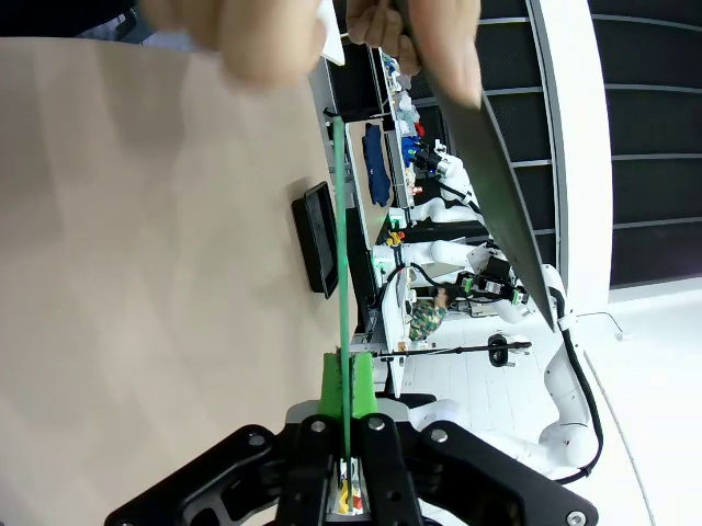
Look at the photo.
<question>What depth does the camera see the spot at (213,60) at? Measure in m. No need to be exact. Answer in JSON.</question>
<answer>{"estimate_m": 0.4}</answer>
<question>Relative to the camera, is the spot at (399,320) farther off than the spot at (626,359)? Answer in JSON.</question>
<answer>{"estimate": false}</answer>
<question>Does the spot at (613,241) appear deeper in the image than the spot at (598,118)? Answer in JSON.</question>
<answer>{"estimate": true}</answer>
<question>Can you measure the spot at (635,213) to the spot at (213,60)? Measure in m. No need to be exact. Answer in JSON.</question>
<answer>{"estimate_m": 5.3}</answer>
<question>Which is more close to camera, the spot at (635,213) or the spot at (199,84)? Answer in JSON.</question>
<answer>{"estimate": "spot at (199,84)"}</answer>
